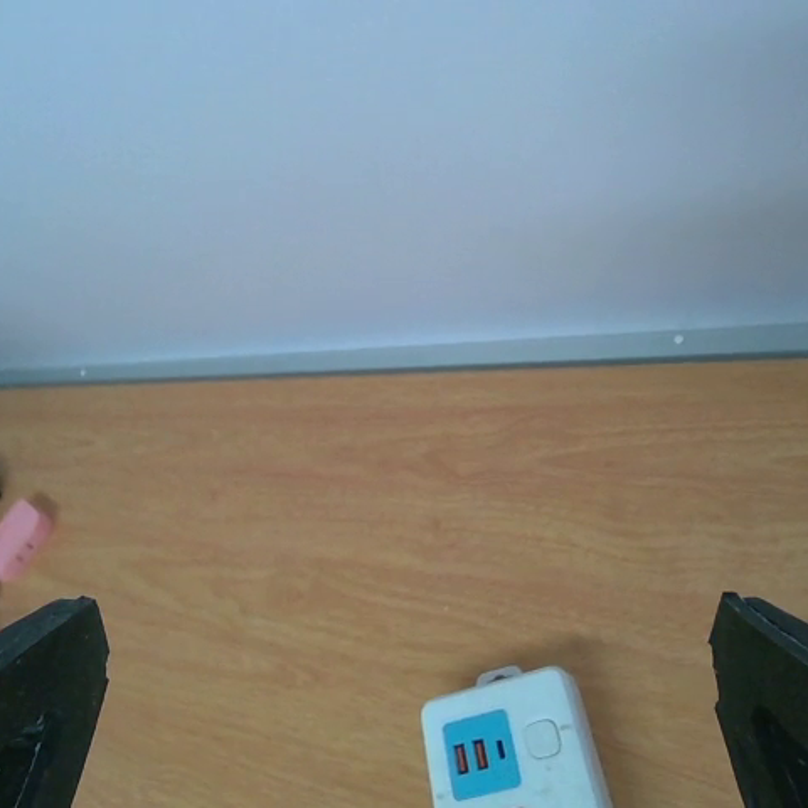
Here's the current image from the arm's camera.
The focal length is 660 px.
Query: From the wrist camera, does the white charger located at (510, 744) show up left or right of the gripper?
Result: The white charger located at (510, 744)? right.
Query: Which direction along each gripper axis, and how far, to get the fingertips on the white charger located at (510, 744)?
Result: Move the gripper 1.9 in to the right, 8.2 in down and 5.4 in forward.
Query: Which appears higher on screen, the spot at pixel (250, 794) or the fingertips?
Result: In the picture, the fingertips appear higher than the spot at pixel (250, 794).
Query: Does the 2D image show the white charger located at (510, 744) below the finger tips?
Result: Yep.
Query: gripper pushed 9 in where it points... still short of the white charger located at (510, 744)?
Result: Nope
